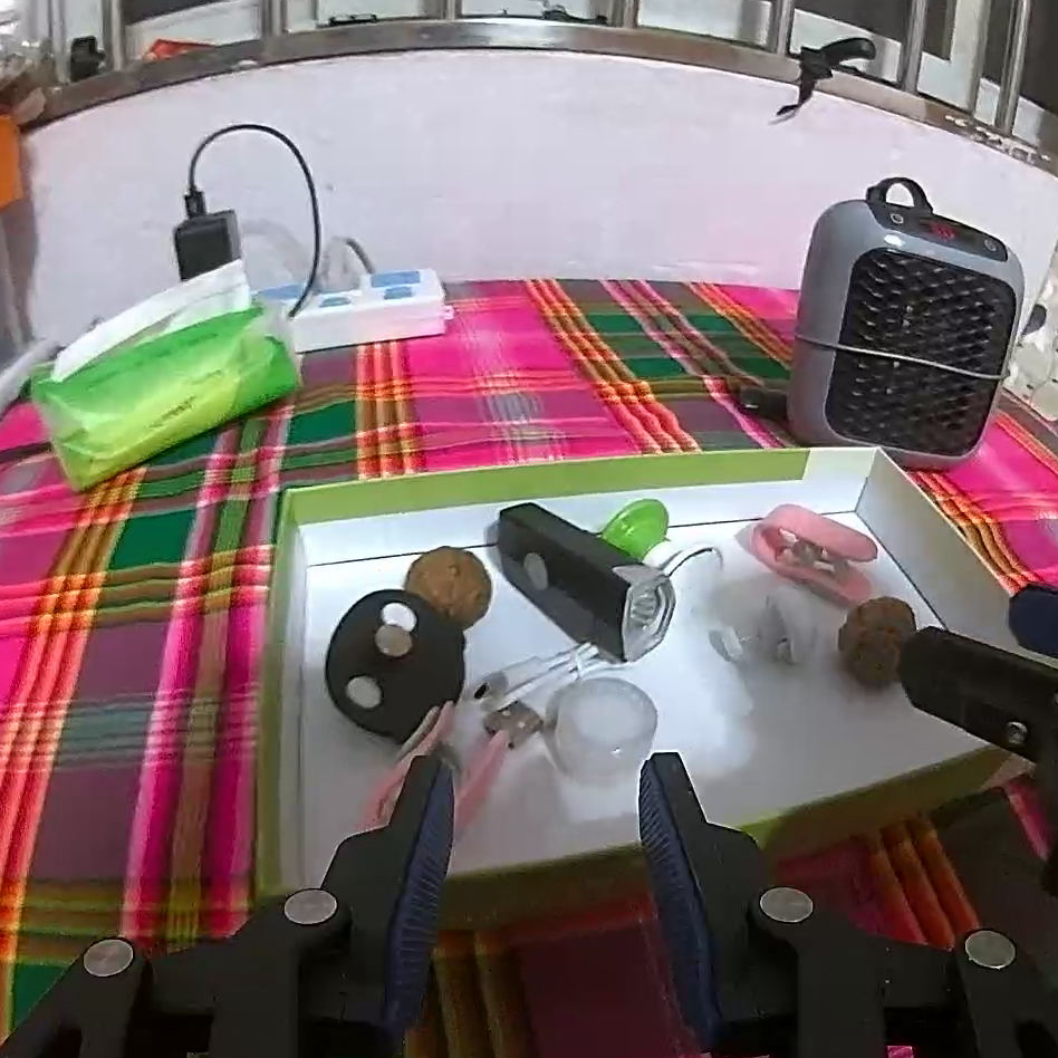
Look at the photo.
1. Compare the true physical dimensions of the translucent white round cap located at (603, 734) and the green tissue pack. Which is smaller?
The translucent white round cap.
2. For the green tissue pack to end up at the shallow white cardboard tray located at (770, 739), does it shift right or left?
Right.
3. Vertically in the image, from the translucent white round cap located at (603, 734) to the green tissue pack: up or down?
Up.
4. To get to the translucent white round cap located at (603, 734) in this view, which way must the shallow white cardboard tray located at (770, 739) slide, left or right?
Left.
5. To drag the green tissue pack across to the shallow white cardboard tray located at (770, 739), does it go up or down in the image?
Down.
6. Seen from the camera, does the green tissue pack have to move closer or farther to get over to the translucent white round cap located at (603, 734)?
Closer.
